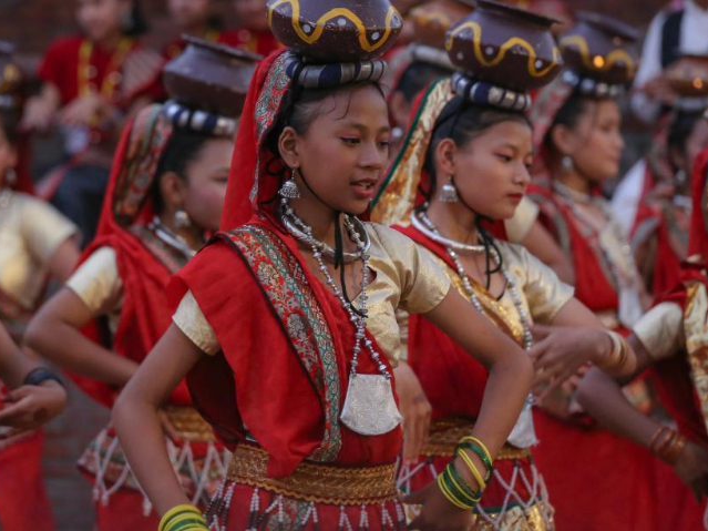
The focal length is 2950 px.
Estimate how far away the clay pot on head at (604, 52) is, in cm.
1167.2
